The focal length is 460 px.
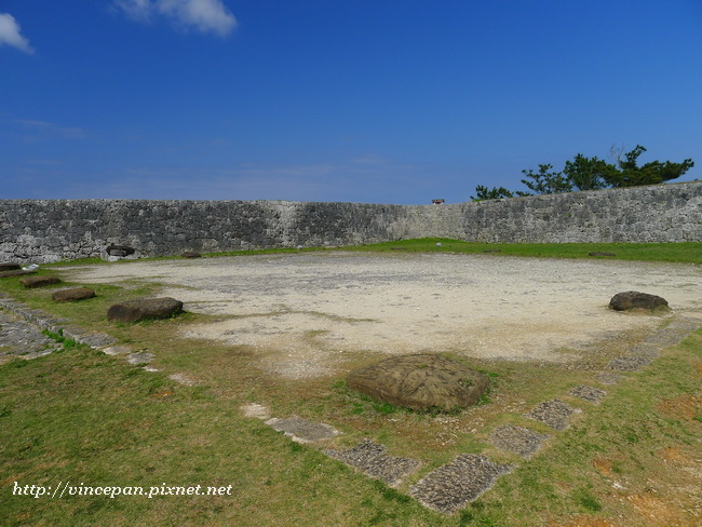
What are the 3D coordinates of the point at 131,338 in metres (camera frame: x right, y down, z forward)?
(-2.28, 0.78, 4.75)

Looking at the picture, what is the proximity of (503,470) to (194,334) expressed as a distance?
366cm

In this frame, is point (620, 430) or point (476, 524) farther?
point (620, 430)

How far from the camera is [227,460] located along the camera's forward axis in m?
2.27

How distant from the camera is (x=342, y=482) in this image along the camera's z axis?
2.07 meters

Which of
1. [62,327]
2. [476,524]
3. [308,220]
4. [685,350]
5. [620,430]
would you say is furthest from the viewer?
[308,220]

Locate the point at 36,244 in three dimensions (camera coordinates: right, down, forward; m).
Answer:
(-10.50, -0.63, 15.26)

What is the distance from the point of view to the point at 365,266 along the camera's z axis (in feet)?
40.4

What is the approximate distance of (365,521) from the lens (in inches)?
71.1

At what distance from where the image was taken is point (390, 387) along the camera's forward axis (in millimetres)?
2943

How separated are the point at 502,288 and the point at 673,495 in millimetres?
5725

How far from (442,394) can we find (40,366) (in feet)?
11.2

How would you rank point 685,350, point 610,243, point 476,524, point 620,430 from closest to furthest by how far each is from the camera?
point 476,524
point 620,430
point 685,350
point 610,243

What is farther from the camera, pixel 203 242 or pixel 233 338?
pixel 203 242

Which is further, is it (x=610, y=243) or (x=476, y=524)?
(x=610, y=243)

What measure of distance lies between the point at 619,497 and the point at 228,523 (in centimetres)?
164

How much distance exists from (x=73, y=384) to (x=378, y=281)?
6.13 meters

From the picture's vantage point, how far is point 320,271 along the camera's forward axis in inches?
439

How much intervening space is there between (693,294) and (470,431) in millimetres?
6135

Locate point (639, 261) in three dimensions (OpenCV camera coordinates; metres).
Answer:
(7.63, -0.04, 12.07)

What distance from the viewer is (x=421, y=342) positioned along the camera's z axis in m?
4.31

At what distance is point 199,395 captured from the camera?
3117 mm

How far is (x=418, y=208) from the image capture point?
84.3 feet
